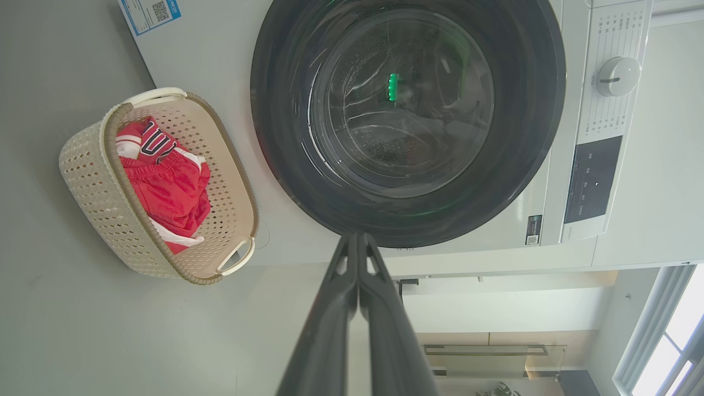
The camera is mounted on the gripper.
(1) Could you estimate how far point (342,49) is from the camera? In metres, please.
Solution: 0.411 m
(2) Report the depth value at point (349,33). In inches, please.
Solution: 15.9 in
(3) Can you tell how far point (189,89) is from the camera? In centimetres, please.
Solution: 44.8 cm
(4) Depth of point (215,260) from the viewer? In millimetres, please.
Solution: 449 mm
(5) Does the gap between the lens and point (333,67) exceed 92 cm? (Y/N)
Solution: N
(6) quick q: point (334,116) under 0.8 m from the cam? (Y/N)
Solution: Y
